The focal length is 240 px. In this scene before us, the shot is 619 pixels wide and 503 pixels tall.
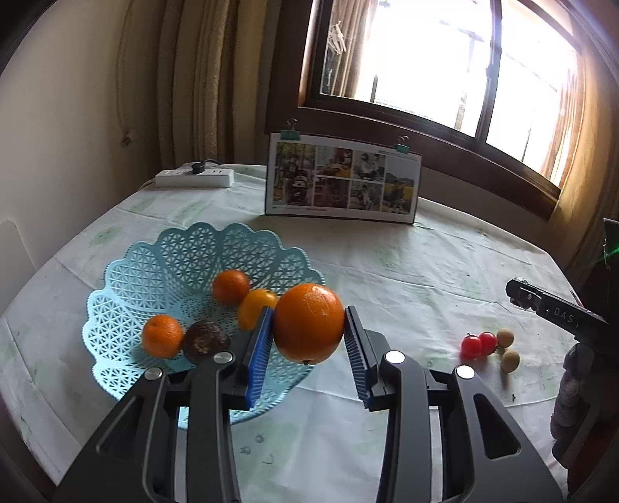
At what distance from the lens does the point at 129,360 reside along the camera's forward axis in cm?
14.4

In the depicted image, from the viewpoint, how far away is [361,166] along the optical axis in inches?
15.52

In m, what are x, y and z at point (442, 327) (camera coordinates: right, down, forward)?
(0.162, 0.088, 0.242)

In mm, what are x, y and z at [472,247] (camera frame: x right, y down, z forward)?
(346, -14, 410)

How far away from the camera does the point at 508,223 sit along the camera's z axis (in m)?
0.705

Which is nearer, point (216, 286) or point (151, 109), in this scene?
point (216, 286)

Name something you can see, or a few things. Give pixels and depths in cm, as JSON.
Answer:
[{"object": "white power strip", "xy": [194, 178], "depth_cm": 45.6}, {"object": "basket", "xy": [162, 255], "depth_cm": 22.9}, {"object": "photo board", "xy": [342, 178], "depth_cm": 39.7}]

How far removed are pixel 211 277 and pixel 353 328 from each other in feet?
0.654

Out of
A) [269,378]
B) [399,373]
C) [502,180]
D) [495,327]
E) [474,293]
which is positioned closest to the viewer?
[399,373]

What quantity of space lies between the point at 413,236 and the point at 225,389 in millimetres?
419

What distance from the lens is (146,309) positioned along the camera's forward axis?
197mm

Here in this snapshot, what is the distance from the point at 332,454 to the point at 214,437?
0.471ft

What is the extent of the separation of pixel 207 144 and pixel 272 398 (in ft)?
2.517

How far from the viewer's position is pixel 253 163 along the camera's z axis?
31.93 inches

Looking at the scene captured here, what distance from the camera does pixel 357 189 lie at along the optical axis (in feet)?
1.337

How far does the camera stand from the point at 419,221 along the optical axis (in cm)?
46.0

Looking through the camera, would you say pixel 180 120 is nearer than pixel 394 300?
No

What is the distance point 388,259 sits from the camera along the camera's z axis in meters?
0.340
